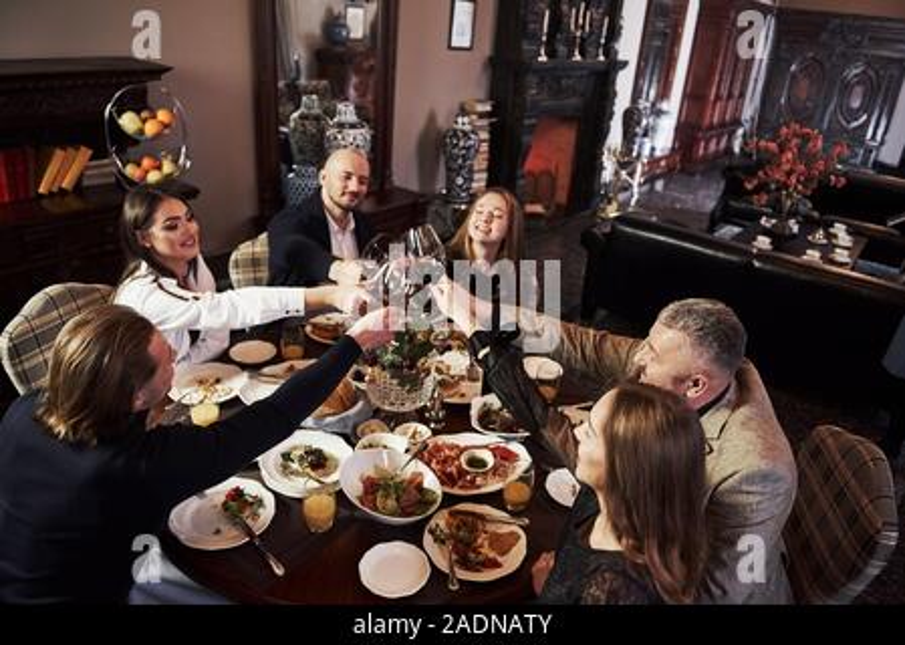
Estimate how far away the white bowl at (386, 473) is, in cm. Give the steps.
Endpoints: (340, 486), (441, 486)
Physical size ≈ 23.6 cm
Apparent size = 441 - 340 = 101 px
Focal length ≈ 690 px
Distance from the camera = focal length · physical size / apparent size = 690 · 23.6 / 101 = 161.2 cm
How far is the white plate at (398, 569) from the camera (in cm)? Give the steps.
Endpoints: (357, 569), (431, 569)
Physical size ≈ 14.7 cm
Apparent size = 431 - 357 = 74 px
Distance from the camera = focal length · physical size / apparent size = 690 · 14.7 / 74 = 137.1 cm
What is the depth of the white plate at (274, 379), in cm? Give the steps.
Endpoints: (238, 396), (312, 359)
Physical size ≈ 23.1 cm
Apparent size = √((312 - 238)² + (396 - 359)²) = 83 px
Distance from the camera = focal length · physical size / apparent size = 690 · 23.1 / 83 = 192.0 cm
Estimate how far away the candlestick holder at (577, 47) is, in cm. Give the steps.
Endpoints: (577, 30), (577, 61)
Physical size ≈ 26.5 cm
Apparent size = 61 - 30 = 31 px
Distance from the camera = focal length · physical size / apparent size = 690 · 26.5 / 31 = 589.8 cm
